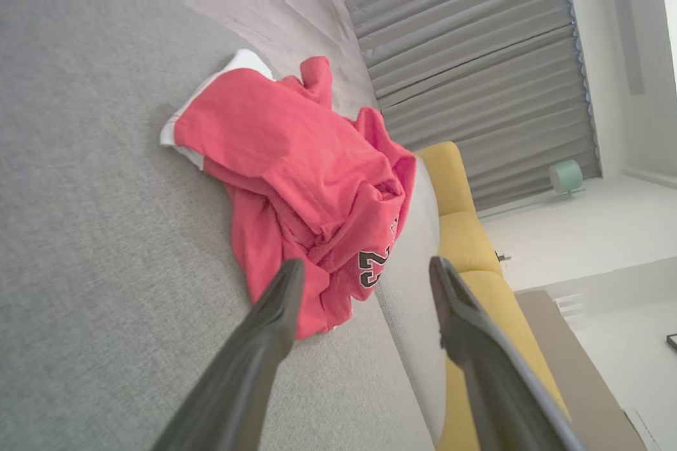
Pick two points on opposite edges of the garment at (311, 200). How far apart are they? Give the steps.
Physical size ~ 16.9 cm
Endpoints: (208, 80), (378, 278)
Size in the image = sqrt((378 - 208)**2 + (278 - 80)**2) = 261 px
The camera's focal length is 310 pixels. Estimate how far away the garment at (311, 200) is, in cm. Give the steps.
Distance from the camera = focal length * physical size / size in the image = 310 * 16.9 / 261 = 20.1 cm
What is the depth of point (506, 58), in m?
3.115
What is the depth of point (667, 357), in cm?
144.1
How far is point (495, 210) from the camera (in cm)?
349.1
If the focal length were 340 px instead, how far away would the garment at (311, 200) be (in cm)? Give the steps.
Distance from the camera = focal length * physical size / size in the image = 340 * 16.9 / 261 = 22.0 cm
